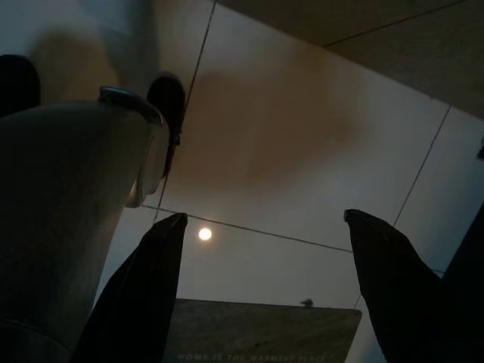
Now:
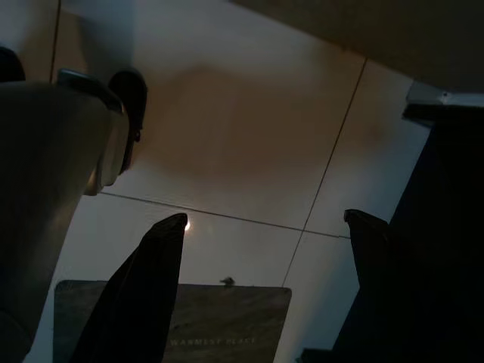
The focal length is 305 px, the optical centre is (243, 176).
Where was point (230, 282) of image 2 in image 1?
[309, 303]
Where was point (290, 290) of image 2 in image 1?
[360, 312]
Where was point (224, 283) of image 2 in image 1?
[304, 304]
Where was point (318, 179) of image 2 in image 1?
[395, 211]
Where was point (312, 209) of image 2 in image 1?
hidden
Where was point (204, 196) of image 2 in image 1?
[297, 225]
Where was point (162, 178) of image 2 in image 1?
[263, 209]
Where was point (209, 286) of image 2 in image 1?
[290, 307]
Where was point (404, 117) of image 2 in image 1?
[478, 157]
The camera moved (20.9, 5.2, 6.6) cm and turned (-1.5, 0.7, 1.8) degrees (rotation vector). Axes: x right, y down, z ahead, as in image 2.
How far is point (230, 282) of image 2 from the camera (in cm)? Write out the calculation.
Same point in image 1: (309, 303)
Lens distortion: small
Without the rotation = (309, 303) rotated by (1.5, -0.7, -1.8) degrees = (308, 291)
Parallax in x = 308 - 230 = 78 px
Pixels from centre = 308 - 243 = 65 px
Depth = (focal length × move right - pixels from centre × move ahead) / parallax = (305 × 20.9 - 65 × 6.6) / 78 = (6374.5 - 429) / 78 = 5945.5 / 78 = 76.2 cm
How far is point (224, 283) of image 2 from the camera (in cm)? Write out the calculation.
Same point in image 1: (304, 304)
Lens distortion: small
Without the rotation = (304, 304) rotated by (1.5, -0.7, -1.8) degrees = (303, 293)
Parallax in x = 303 - 224 = 79 px
Pixels from centre = 303 - 243 = 60 px
Depth = (focal length × move right - pixels from centre × move ahead) / parallax = (305 × 20.9 - 60 × 6.6) / 79 = (6374.5 - 396) / 79 = 5978.5 / 79 = 75.7 cm
